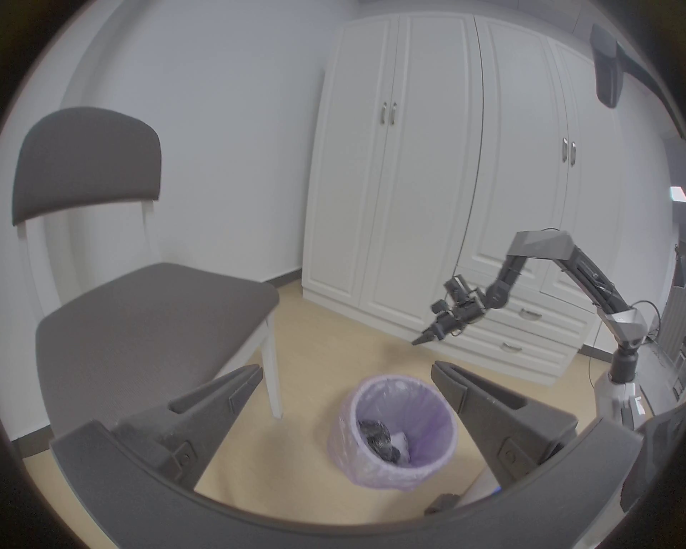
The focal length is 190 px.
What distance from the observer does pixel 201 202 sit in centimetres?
64.4

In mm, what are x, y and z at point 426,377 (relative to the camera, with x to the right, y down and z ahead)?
(358, 429, 680)

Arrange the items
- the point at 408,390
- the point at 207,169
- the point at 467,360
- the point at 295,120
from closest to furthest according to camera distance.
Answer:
the point at 408,390
the point at 207,169
the point at 467,360
the point at 295,120

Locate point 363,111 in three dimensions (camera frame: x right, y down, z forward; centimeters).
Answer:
(10.1, -77.3, 68.7)

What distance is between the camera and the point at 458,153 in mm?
571

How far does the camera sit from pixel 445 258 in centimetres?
71.2

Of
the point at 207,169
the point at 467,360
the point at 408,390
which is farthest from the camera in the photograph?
the point at 467,360

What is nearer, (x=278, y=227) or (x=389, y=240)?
(x=389, y=240)

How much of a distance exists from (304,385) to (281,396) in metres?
0.092

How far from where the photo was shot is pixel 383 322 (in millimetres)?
948

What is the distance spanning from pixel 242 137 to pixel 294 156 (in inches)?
14.57

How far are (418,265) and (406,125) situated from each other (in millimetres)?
617

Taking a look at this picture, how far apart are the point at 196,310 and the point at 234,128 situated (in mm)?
881

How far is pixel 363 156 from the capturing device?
2.487 ft

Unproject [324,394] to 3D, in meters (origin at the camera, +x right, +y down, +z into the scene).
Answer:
(-0.059, 0.410, 0.575)

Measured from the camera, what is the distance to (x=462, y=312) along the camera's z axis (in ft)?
1.366

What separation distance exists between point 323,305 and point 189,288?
883mm

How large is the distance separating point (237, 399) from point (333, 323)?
0.935m

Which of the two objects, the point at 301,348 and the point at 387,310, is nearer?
the point at 301,348

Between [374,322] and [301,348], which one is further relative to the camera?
[374,322]

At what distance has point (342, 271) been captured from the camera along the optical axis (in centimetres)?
97.9

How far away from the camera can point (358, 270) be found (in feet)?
3.054

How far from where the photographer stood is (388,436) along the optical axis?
32.9 cm
